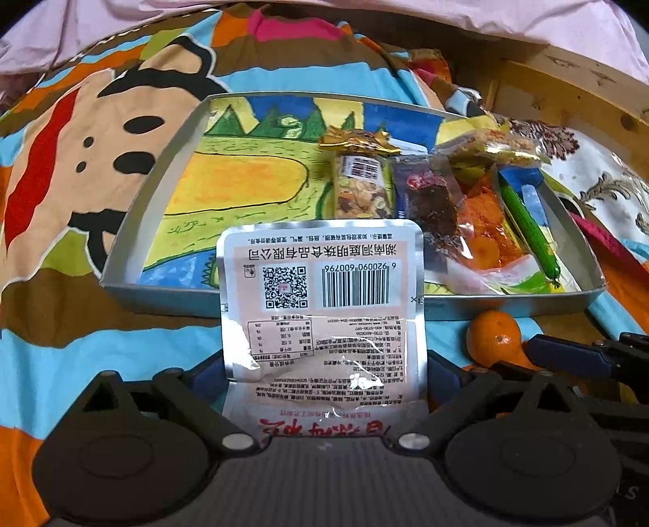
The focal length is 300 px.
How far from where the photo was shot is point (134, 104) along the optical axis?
24.3 centimetres

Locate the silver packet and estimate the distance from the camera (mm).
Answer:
(322, 292), 132 mm

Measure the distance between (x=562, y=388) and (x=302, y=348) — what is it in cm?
10.5

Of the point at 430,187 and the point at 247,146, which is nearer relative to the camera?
the point at 430,187

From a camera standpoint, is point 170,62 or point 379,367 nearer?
point 379,367

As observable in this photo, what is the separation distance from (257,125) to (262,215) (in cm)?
13.6

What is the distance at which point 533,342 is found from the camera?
14.8 cm

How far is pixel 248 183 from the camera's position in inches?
9.36

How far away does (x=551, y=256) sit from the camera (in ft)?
0.562

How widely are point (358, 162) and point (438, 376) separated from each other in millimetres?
162

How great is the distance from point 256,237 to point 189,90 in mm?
283

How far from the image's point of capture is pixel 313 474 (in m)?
0.050

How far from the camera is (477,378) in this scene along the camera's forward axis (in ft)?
0.301

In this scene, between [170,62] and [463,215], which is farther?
[170,62]

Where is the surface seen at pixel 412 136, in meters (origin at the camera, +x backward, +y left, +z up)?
(-0.298, -0.096, 0.162)

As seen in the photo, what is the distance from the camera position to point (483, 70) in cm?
45.0

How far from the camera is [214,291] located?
14.5 cm

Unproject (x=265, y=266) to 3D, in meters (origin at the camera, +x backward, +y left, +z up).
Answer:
(-0.132, 0.027, 0.007)
